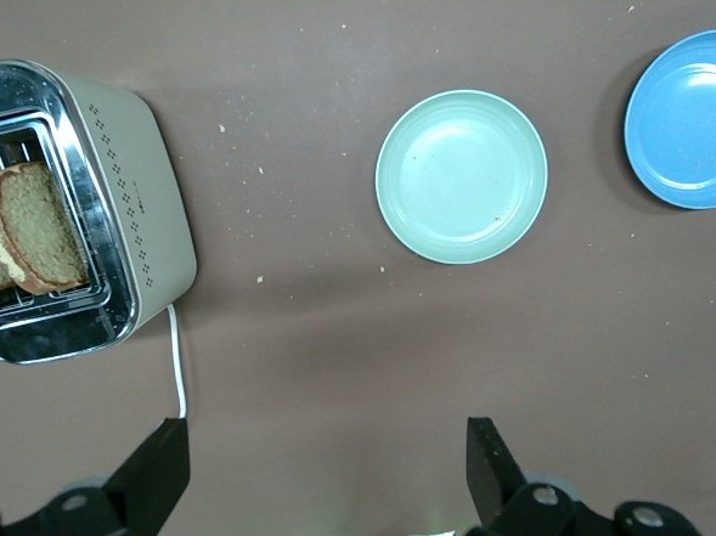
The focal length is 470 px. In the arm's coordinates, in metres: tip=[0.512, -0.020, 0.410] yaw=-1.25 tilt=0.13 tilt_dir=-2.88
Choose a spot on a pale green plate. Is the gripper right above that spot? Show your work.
Pale green plate: at (462, 175)
Spot straight below the gripper: (352, 227)
Error right in the picture ≈ 0.130 m
Error up in the picture ≈ 0.059 m
Picture right, in the arm's axes = (cos(yaw), sin(yaw)) = (cos(-1.25), sin(-1.25)) = (0.315, -0.949)
Picture up, in the arm's axes = (-sin(yaw), cos(yaw)) = (0.949, 0.315)
Move = error right * picture right + error up * picture up = 0.130 * (0.315, -0.949) + 0.059 * (0.949, 0.315) = (0.097, -0.105) m
Target = tip + move = (0.512, -0.020) + (0.097, -0.105) = (0.609, -0.125) m
Length of the move = sqrt(0.097^2 + (-0.105)^2) = 0.143 m
Lined up (within 0.02 m)? 0.143 >= 0.02, so no
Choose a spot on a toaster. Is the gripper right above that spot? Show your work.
Toaster: at (150, 196)
Spot straight below the gripper: (352, 227)
Error right in the picture ≈ -0.197 m
Error up in the picture ≈ 0.052 m
Picture right, in the arm's axes = (cos(yaw), sin(yaw)) = (cos(-1.25), sin(-1.25)) = (0.315, -0.949)
Picture up, in the arm's axes = (-sin(yaw), cos(yaw)) = (0.949, 0.315)
Move = error right * picture right + error up * picture up = -0.197 * (0.315, -0.949) + 0.052 * (0.949, 0.315) = (-0.013, 0.203) m
Target = tip + move = (0.512, -0.020) + (-0.013, 0.203) = (0.499, 0.183) m
Length of the move = sqrt((-0.013)^2 + 0.203^2) = 0.203 m
Lined up (within 0.02 m)? 0.203 >= 0.02, so no
